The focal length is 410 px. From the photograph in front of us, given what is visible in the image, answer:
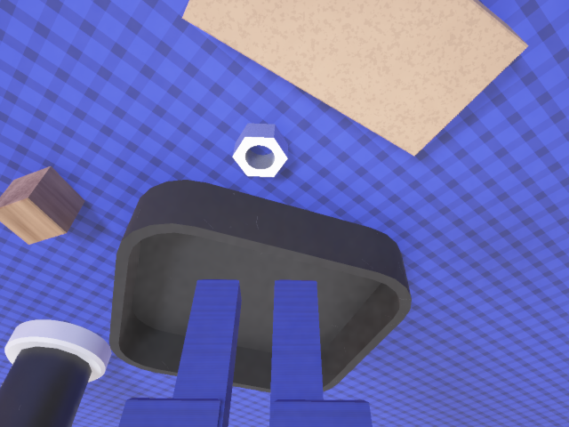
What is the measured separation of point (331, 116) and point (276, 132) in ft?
0.100

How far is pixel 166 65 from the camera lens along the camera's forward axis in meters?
0.202

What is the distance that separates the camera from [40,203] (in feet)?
0.765

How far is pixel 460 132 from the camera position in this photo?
0.730 ft

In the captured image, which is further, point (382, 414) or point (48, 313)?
point (382, 414)

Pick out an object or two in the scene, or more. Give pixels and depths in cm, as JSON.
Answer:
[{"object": "tray", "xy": [261, 229], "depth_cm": 24.1}, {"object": "box", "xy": [372, 55], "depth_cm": 17.0}, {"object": "nut", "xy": [260, 161], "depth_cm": 23.3}, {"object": "block", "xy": [39, 205], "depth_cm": 23.2}]

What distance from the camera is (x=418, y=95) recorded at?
18.1cm

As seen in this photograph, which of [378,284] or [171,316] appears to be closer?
[378,284]

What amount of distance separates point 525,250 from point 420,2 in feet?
0.669

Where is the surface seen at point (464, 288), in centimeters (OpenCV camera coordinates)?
(13.9, 5.8, 31.8)

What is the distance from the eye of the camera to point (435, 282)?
0.314 meters

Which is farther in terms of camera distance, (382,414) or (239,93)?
(382,414)

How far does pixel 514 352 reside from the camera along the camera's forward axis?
15.09 inches

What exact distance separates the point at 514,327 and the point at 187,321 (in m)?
0.282

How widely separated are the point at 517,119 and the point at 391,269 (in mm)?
109

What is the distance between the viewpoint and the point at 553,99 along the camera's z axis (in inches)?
8.16

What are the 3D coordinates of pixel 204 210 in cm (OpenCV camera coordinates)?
(-4.6, -0.2, 23.6)

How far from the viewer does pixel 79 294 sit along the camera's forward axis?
0.342 m
